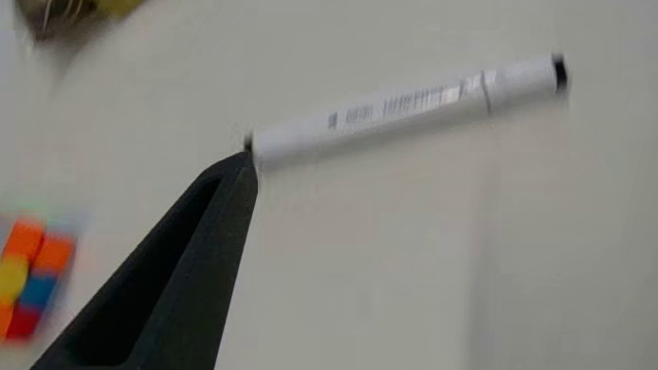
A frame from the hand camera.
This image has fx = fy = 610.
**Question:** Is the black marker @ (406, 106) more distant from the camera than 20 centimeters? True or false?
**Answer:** True

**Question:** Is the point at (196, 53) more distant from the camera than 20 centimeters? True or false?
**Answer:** True

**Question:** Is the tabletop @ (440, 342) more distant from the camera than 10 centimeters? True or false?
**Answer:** True

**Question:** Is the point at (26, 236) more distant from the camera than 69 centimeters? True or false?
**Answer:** False

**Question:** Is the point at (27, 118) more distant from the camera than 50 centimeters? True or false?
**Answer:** False

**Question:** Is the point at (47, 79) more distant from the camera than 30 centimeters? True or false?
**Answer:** True

